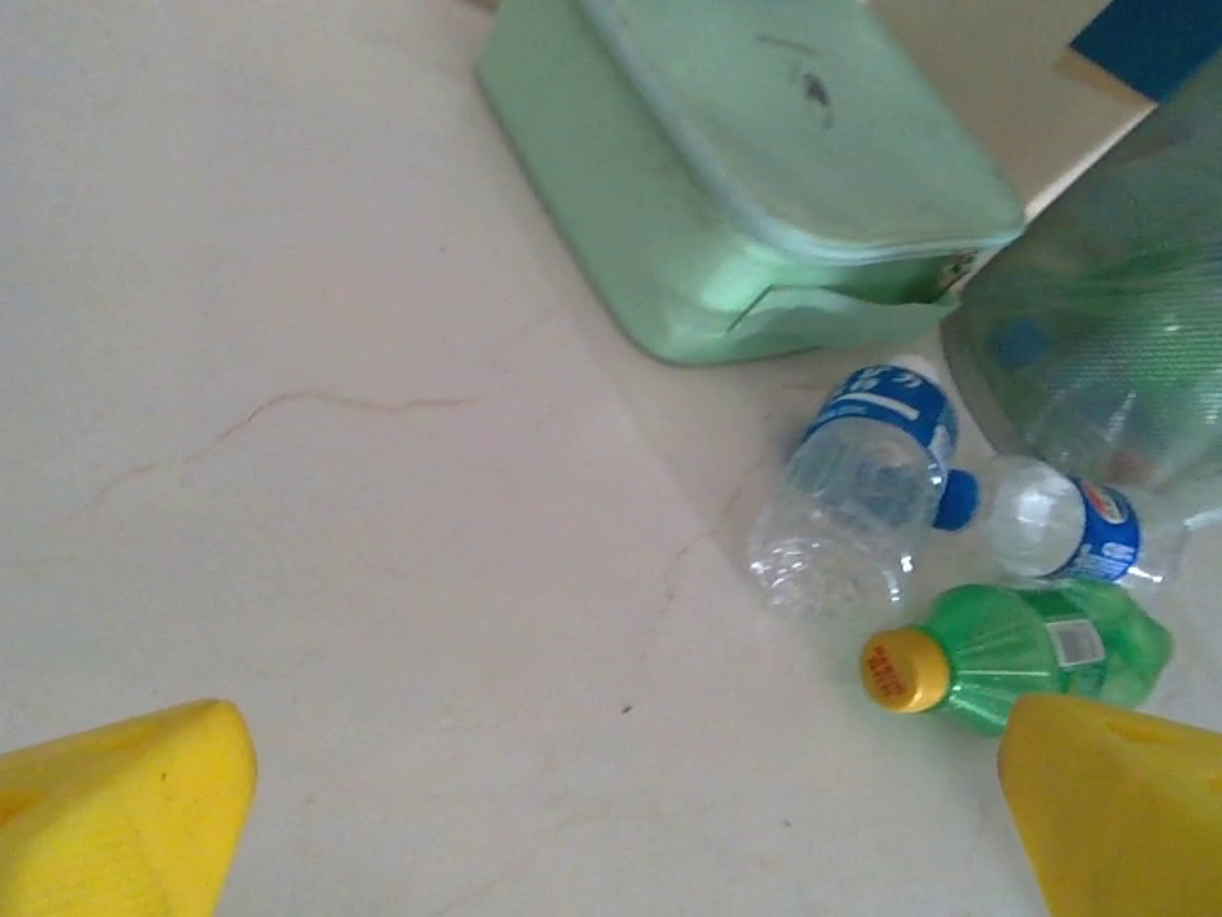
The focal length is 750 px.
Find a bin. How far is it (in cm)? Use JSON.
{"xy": [1108, 344], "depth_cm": 39.6}
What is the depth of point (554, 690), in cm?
24.6
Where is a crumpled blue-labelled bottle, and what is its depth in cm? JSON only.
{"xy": [860, 488], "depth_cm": 28.1}
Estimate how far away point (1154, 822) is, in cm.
6.9
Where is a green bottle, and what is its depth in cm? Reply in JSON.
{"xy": [1012, 660], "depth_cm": 28.4}
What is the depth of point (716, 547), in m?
0.311
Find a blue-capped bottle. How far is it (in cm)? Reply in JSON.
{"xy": [1060, 526], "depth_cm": 36.0}
